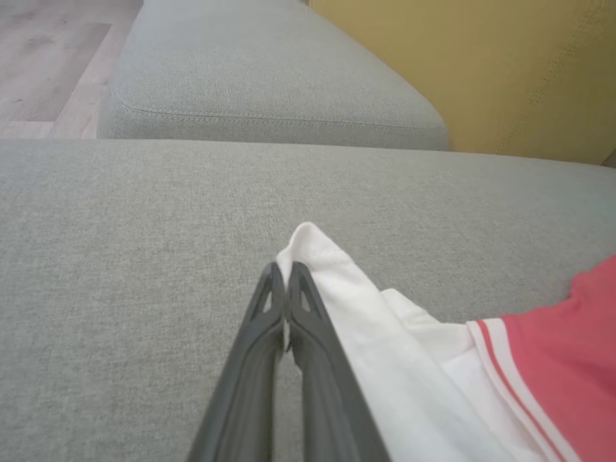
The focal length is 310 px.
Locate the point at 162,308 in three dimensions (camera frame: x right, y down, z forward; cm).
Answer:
(-6.9, 3.7, 14.2)

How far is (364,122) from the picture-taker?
487 millimetres

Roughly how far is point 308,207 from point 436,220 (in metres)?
0.096

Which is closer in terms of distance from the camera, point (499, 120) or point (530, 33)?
point (530, 33)

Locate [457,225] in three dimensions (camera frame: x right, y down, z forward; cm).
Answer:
(11.0, -0.4, 24.0)

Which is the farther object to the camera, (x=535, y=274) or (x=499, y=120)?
(x=499, y=120)

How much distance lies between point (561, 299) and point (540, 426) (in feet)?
0.376

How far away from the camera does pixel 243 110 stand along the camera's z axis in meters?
0.425

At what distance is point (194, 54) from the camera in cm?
47.8

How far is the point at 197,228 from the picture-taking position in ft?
0.610

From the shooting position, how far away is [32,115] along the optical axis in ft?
3.031

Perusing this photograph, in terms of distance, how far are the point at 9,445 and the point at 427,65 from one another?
2.616 ft

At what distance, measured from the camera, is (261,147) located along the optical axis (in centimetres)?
29.2

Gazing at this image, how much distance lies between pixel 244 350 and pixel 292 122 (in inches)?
16.48

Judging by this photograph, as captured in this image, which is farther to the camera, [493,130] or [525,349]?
[493,130]

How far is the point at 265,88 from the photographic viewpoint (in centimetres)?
45.2

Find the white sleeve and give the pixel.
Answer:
(360,308)

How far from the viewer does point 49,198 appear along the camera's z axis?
18.4 cm
